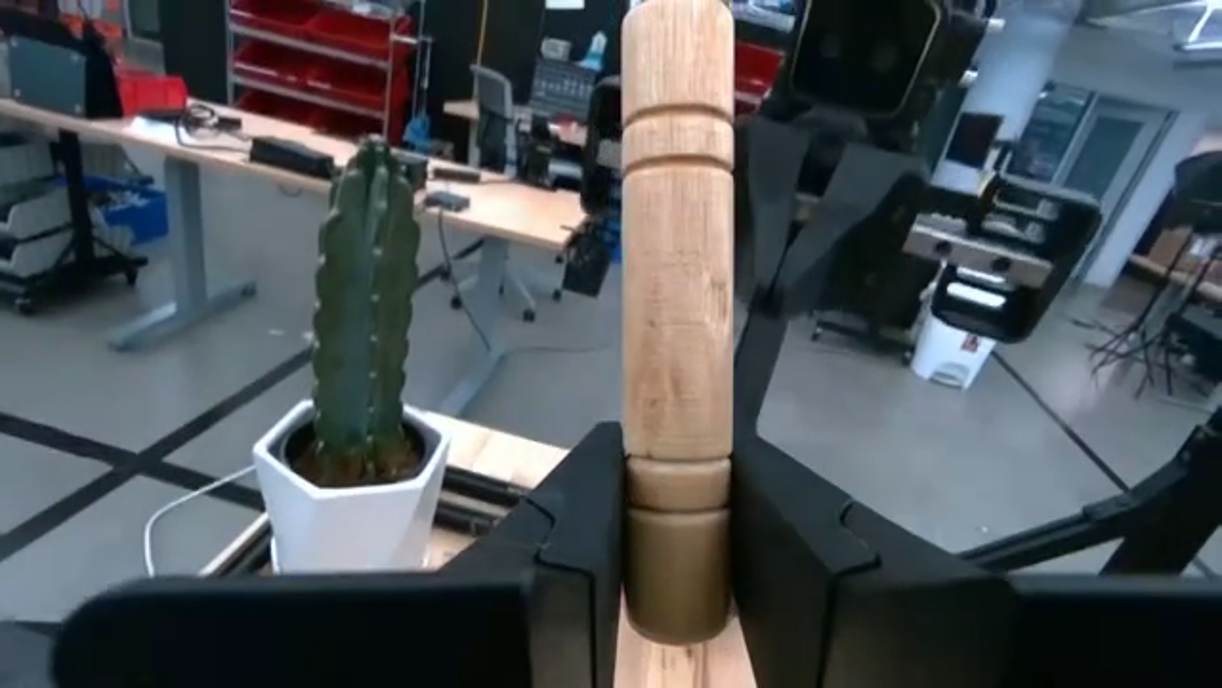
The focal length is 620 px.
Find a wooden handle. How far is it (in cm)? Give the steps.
Position in the image: (676, 50)
Edges: (625, 322), (732, 322)
Size in the image = 732 − 625 = 107 px
Real size ≈ 1.5 cm
Depth = focal length × real size / size in the image = 620 × 1.5 / 107 = 8.7 cm
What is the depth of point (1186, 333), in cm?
421.8
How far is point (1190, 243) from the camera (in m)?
4.18
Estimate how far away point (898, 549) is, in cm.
6.2
